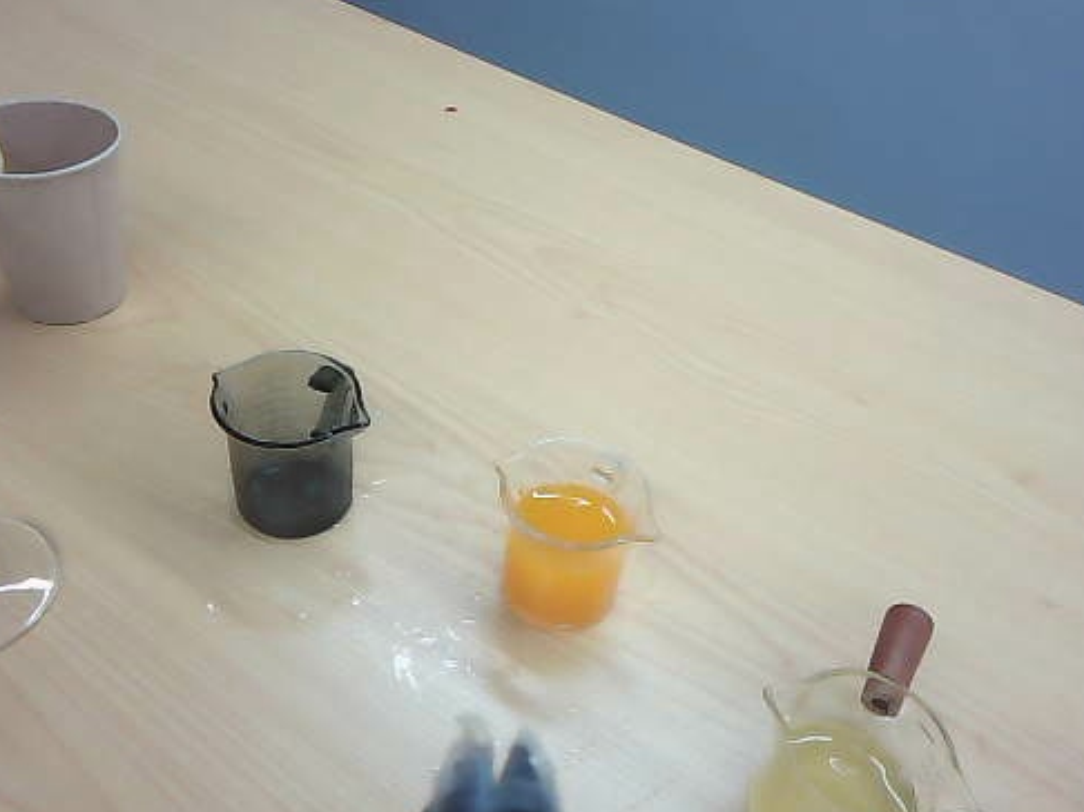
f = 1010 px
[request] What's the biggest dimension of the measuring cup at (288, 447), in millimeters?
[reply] Approx. 81 mm.
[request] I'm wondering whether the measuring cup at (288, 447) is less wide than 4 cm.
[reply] No.
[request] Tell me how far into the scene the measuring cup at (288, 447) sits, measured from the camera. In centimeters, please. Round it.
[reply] Approx. 40 cm.
